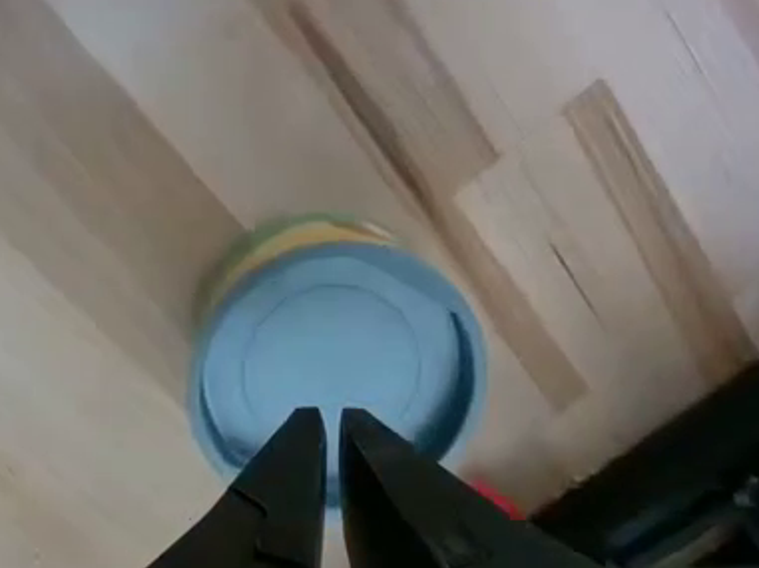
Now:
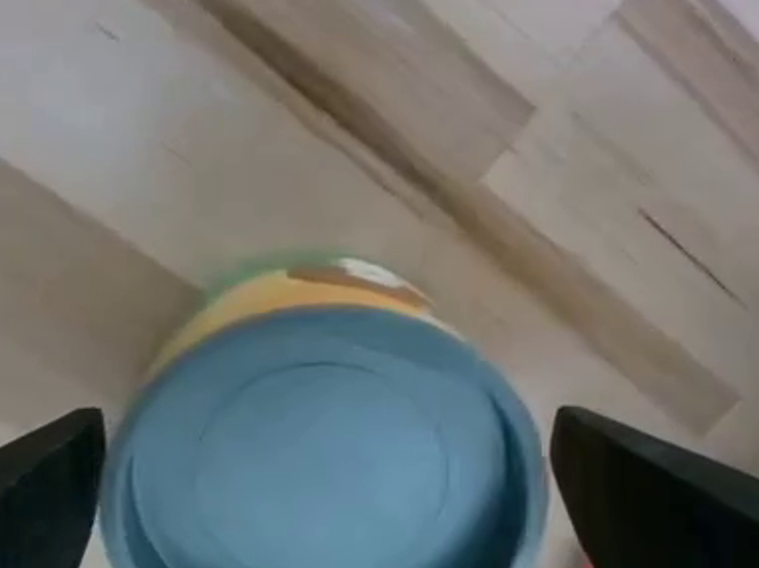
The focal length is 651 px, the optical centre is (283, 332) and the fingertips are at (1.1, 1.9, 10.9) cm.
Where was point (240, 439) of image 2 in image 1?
[277, 332]
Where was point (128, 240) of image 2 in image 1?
[209, 184]
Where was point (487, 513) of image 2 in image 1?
[442, 406]
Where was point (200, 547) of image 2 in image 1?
[242, 417]
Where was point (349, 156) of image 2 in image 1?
[370, 156]
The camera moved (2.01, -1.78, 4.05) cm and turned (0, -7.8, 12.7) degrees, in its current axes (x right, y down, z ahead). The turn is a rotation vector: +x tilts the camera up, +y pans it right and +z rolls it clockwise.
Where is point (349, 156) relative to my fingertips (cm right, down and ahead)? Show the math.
In image 1: (370, 156)
Lens distortion: small
Corrected for the turn = (370, 156) rotated by (0, 7.8, -12.7) degrees = (419, 127)
Disparity in x = 419 - 349 = 70 px
Pixels from centre = 419 - 283 = 136 px
Depth = (focal length * move right - pixels from centre * move ahead) / disparity = (651 * 2.01 - 136 * 4.05) / 70 = (1308.51 - 550.8) / 70 = 757.71 / 70 = 10.8 cm
Right of the camera = (x - centre x) * depth / focal length = (349 - 283) * 10.8 / 651 = 1.1 cm
Down from the camera = (y - centre y) * depth / focal length = (156 - 332) * 10.8 / 651 = -2.9 cm
Offset = (right, down, depth) - fingertips = (1.1, -2.9, 10.8) - (1.1, 1.9, 10.9) = (0.0, -4.8, -0.1) cm
Between the fingers? no
